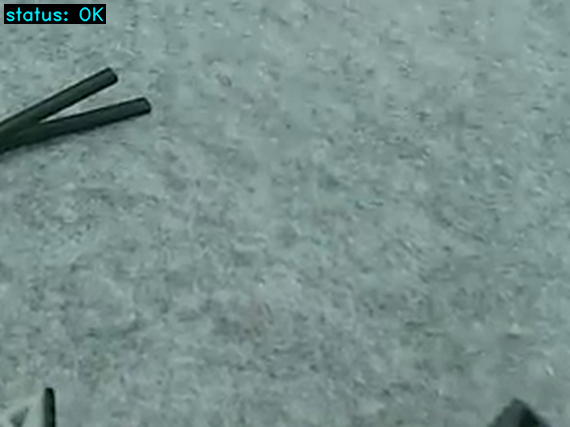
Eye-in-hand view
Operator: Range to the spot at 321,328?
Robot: 226 millimeters
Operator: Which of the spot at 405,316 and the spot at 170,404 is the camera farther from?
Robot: The spot at 405,316
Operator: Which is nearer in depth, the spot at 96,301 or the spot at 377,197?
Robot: The spot at 96,301
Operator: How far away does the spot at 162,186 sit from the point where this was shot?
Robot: 235 millimeters
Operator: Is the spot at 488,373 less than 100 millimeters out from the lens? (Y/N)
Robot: N
